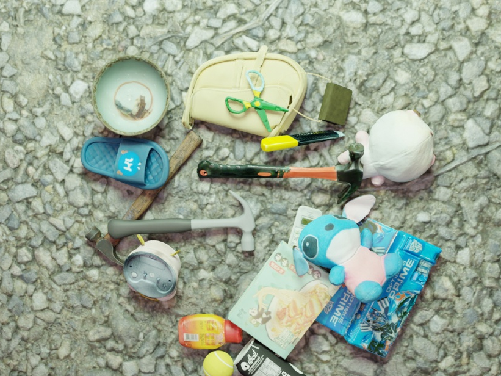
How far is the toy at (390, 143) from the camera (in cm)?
107.3
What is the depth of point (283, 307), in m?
1.108
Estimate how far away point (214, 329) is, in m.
1.162
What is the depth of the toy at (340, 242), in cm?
106.5
